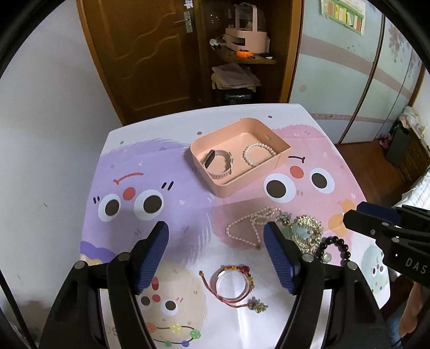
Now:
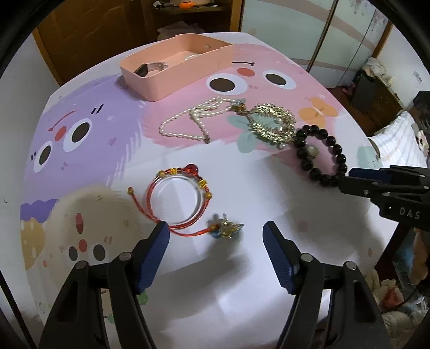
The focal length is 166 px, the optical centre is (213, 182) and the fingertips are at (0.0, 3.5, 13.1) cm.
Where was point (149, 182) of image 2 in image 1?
[215, 271]
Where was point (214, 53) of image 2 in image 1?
[275, 158]
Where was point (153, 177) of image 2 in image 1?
[218, 268]
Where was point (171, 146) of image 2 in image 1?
[233, 247]
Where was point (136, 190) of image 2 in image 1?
[205, 274]
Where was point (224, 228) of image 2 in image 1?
[257, 306]
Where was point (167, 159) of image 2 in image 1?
[229, 257]
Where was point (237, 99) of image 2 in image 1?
[285, 212]
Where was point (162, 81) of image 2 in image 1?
[231, 187]
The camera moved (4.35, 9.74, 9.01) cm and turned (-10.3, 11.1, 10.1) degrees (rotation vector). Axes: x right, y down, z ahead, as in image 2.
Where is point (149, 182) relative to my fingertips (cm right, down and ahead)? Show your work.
Match in image 1: (215, 271)
Lens distortion: too large to triangulate
Estimated depth ≈ 16.5 cm
Right of the camera ≈ -6.8 cm
Down from the camera ≈ 0.0 cm
From the fingertips = (right, down, depth) − fingertips = (-6.8, 0.0, 16.5) − (0.0, 3.5, 13.1) = (-6.8, -3.5, 3.4) cm
Between the fingers? no
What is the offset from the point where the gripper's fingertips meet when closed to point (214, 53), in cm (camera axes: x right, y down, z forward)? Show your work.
Match in image 1: (275, 158)
Lens distortion: too large to triangulate
Estimated depth ≈ 21.0 cm
Right of the camera ≈ 0.2 cm
Down from the camera ≈ -21.1 cm
From the fingertips = (right, down, depth) − fingertips = (0.2, -21.1, 21.0) − (0.0, 3.5, 13.1) = (0.2, -24.6, 7.9) cm
Between the fingers? no
